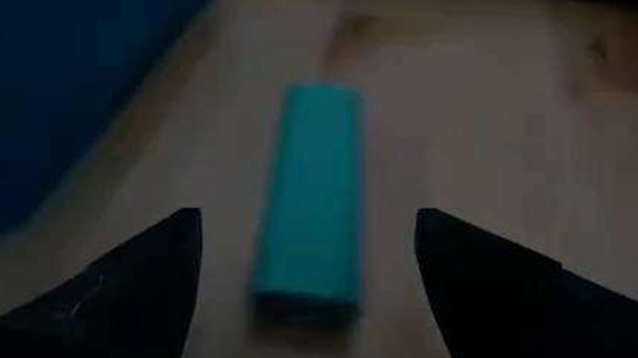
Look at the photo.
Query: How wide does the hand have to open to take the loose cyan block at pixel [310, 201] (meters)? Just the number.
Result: 0.025
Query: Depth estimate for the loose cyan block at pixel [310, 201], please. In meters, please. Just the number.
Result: 0.126
